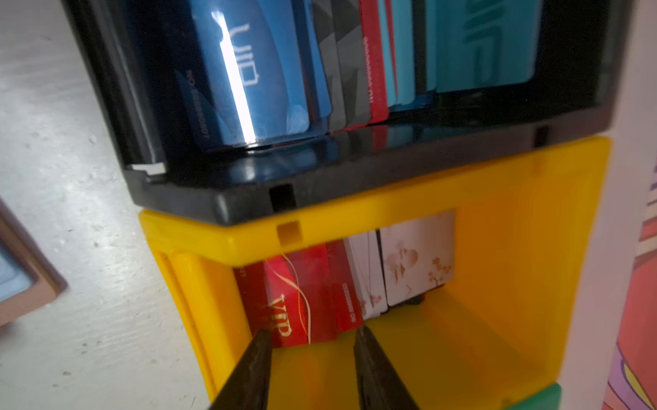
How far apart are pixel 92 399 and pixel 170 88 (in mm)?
183

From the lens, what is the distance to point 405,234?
16.1 centimetres

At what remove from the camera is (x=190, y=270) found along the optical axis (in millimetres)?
99

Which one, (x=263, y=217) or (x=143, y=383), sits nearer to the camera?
(x=263, y=217)

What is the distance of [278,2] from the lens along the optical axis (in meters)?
0.098

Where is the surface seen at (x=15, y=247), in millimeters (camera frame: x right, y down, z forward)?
(-150, 19, 113)

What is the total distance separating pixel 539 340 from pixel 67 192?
0.246 metres

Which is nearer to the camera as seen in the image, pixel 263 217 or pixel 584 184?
pixel 263 217

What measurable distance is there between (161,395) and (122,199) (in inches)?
4.98

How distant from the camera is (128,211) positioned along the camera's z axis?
0.127 m

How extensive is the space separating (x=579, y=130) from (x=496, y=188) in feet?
0.123

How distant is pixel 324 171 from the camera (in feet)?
0.231

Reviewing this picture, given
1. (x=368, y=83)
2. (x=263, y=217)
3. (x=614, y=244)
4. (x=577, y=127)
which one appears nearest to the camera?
(x=263, y=217)

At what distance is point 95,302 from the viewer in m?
0.134

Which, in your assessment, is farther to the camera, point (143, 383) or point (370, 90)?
point (143, 383)

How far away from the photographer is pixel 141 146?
0.085 meters

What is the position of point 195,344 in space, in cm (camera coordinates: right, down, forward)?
(-6.6, 6.4, 12.2)

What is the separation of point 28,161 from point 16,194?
17 mm

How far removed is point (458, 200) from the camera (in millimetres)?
85

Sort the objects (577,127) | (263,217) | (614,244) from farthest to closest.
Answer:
(614,244)
(577,127)
(263,217)

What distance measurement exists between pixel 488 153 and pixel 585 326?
33.1 cm

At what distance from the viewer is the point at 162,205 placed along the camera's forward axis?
0.273 ft

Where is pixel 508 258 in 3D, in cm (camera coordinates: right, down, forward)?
(9.6, 2.7, 14.2)
